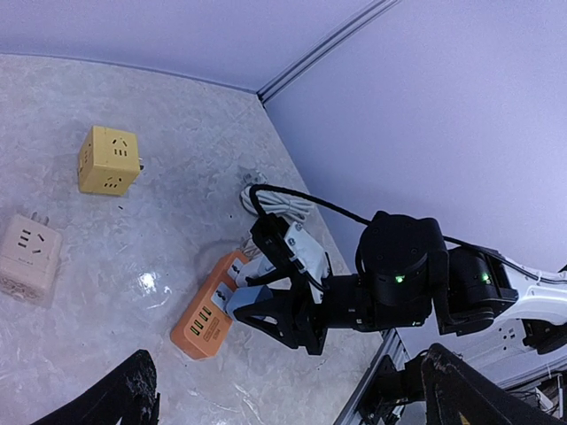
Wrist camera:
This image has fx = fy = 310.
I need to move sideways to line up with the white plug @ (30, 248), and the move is 21.2 cm left.
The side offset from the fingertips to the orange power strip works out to 9.5 cm left.
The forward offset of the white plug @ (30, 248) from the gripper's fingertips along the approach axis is 10.5 cm.
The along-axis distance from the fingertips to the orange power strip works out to 17.0 cm.
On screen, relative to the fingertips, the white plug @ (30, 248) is higher.
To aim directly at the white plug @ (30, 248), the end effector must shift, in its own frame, down.
